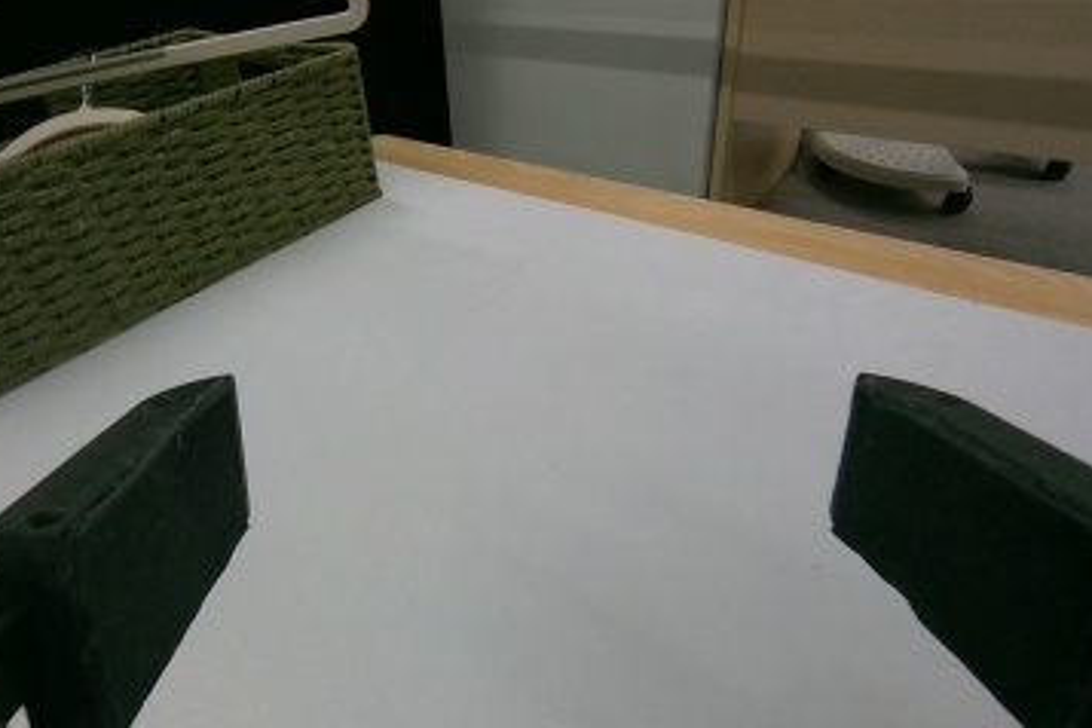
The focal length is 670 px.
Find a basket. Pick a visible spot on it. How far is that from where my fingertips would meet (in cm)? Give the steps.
Where the fingertips would meet: pixel (531, 399), depth: about 11.2 cm
Basket: pixel (108, 163), depth: about 39.6 cm
Forward = object depth - fingertip depth = 39.6 - 11.2 = 28.4 cm
Right of the fingertips: about -23.1 cm
Down from the fingertips: about -12.5 cm
Straight-line distance = sqrt(forward^2 + right^2 + down^2) = sqrt(28.4^2 + (-23.1)^2 + (-12.5)^2) = 38.7 cm
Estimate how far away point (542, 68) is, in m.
1.578
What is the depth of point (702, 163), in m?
1.490
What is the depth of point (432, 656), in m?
0.237
